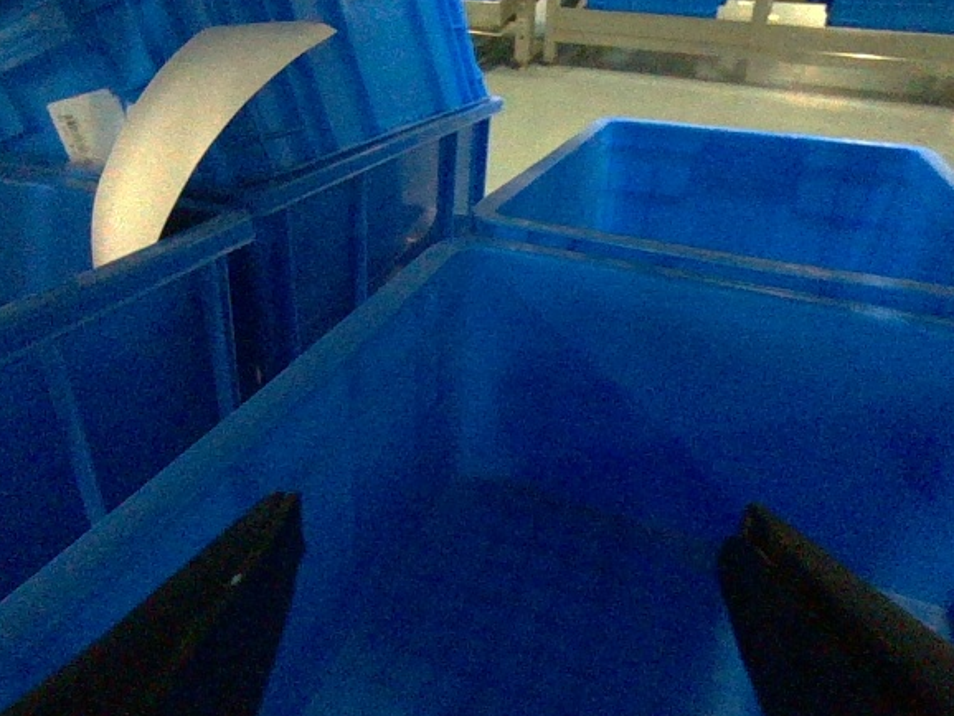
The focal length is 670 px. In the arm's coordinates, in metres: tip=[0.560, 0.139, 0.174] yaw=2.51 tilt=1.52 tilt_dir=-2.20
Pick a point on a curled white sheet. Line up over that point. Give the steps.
Curled white sheet: pixel (172, 131)
Going straight down, the gripper lands: below the picture
Gap right in the picture ~ -0.163 m
Gap up in the picture ~ 0.289 m
Picture right, in the arm's axes = (cos(yaw), sin(yaw)) = (cos(2.51), sin(2.51)) = (-0.807, 0.590)
Picture up, in the arm's axes = (-sin(yaw), cos(yaw)) = (-0.590, -0.807)
Move = gap right * picture right + gap up * picture up = -0.163 * (-0.807, 0.590) + 0.289 * (-0.590, -0.807) = (-0.039, -0.329) m
Goal = tip + move = (0.560, 0.139) + (-0.039, -0.329) = (0.521, -0.190) m
Length of the move = sqrt((-0.039)**2 + (-0.329)**2) = 0.331 m
Already lined up (within 0.02 m)? 0.331 >= 0.02, so no
